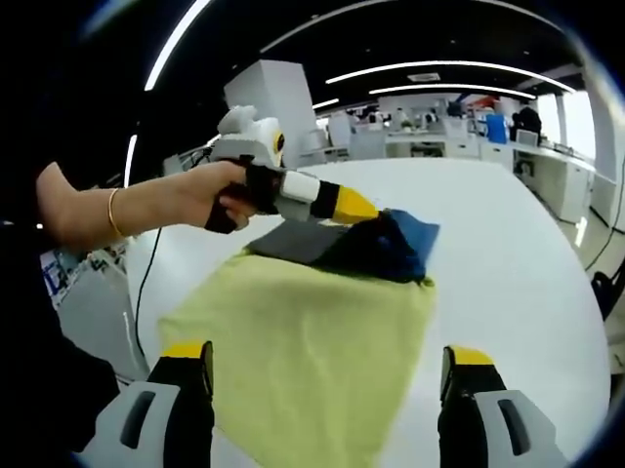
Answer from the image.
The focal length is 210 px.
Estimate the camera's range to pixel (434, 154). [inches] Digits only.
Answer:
131.5
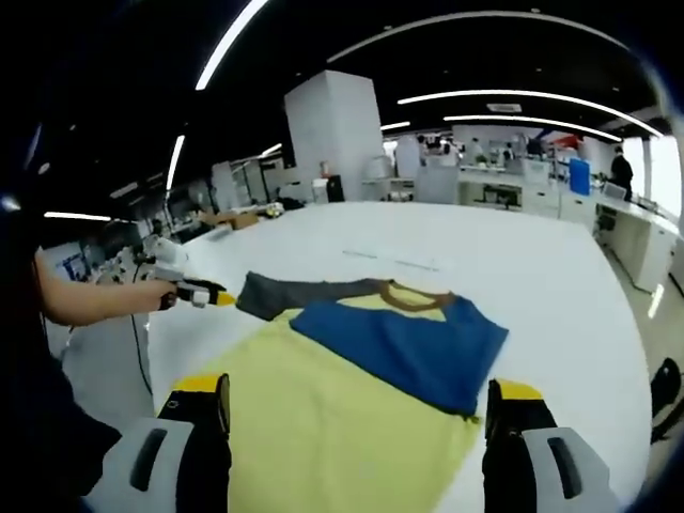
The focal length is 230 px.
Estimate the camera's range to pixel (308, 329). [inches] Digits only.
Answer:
13.4
